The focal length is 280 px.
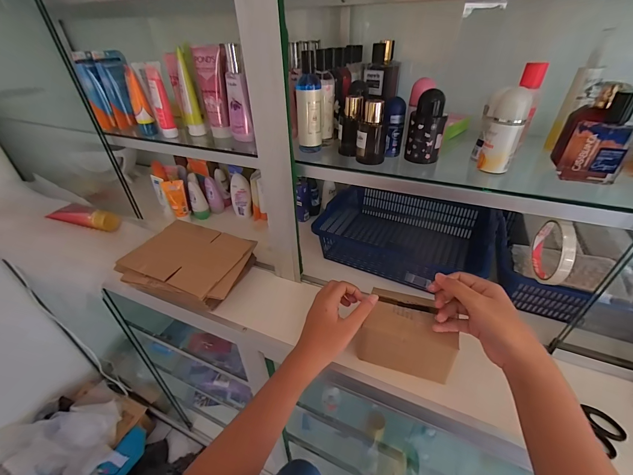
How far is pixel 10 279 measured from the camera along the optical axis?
2.613 feet

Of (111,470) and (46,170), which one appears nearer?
(46,170)

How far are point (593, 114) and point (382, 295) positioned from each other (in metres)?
0.357

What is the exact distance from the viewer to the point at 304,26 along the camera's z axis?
672 mm

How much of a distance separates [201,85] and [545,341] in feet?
2.507

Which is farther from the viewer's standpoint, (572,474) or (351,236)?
(351,236)

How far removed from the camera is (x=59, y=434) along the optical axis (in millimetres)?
1041

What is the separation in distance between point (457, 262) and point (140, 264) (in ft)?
2.135

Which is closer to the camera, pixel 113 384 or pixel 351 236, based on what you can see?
pixel 351 236

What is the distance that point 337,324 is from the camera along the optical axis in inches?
15.22

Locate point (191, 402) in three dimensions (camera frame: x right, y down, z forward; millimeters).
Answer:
(-536, 707, 1219)

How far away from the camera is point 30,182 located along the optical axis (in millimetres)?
849

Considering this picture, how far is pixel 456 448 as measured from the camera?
1.134 meters

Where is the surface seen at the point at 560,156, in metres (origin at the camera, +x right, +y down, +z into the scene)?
(0.340, -0.114, 0.396)

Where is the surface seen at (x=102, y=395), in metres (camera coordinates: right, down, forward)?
(-0.874, 0.646, 1.161)

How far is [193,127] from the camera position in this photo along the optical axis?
0.586 metres

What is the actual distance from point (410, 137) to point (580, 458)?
405mm

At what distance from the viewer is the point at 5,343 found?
0.899 meters

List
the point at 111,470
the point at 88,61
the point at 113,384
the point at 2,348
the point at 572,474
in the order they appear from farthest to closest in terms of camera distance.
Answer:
the point at 113,384 → the point at 111,470 → the point at 2,348 → the point at 88,61 → the point at 572,474

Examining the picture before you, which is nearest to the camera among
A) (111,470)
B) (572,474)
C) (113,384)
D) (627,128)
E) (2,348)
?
(572,474)

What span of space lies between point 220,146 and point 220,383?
27.72 inches

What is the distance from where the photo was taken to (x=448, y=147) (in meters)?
0.702

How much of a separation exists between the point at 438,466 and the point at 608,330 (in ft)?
3.311
